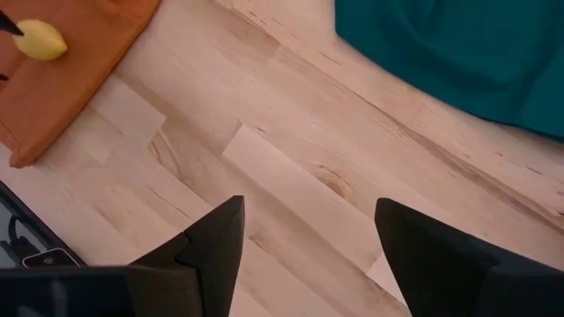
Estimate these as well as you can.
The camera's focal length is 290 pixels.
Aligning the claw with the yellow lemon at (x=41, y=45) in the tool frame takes 286 millimeters to the left and 66 millimeters up.
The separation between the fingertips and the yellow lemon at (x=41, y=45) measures 391 millimeters.
